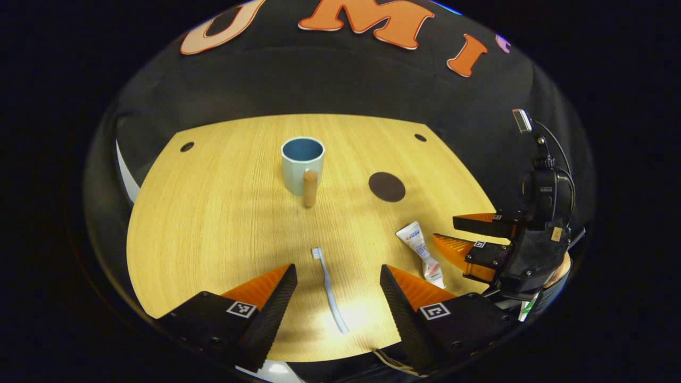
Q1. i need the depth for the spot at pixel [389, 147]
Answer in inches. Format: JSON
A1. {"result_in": 18.5}

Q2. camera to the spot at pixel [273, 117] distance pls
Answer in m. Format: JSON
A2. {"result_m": 0.488}

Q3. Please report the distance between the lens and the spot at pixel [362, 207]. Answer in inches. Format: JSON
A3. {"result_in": 13.2}

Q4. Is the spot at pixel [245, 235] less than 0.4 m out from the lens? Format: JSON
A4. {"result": true}

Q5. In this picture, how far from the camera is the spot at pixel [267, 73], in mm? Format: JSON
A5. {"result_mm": 340}

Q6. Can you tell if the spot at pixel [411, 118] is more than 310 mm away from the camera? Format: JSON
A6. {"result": true}

